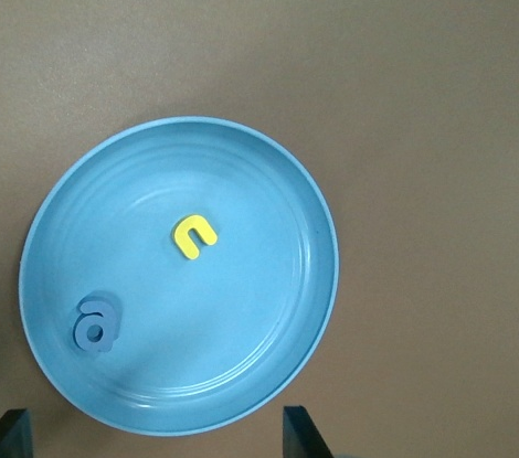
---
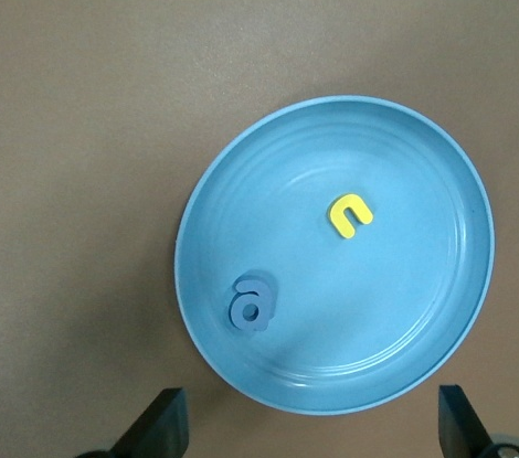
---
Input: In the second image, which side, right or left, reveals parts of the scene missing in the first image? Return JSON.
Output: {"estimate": "left"}
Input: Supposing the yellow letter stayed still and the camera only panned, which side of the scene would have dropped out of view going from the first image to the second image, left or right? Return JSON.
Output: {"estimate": "right"}
